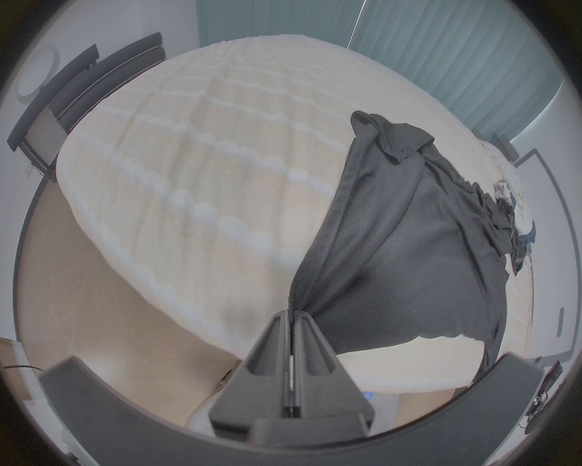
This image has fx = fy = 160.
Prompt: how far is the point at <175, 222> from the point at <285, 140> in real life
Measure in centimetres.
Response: 14.1

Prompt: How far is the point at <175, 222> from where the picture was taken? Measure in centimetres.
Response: 11.6

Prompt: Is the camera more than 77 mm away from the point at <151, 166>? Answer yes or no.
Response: yes

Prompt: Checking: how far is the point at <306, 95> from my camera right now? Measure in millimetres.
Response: 209

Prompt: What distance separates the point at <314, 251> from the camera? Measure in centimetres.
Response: 11.8

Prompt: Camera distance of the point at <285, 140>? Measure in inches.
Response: 6.4

